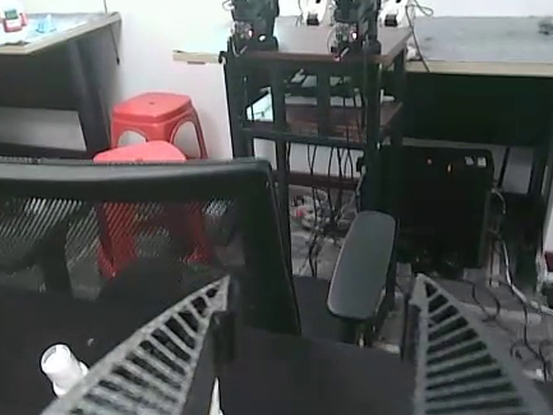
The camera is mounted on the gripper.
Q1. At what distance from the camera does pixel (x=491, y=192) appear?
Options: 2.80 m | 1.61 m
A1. 1.61 m

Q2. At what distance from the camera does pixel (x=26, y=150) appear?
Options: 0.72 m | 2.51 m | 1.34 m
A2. 2.51 m

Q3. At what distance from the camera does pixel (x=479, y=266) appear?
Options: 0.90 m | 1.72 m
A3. 1.72 m

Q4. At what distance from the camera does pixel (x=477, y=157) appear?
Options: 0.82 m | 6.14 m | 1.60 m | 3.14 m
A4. 1.60 m

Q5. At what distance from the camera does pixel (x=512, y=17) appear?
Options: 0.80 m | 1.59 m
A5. 1.59 m

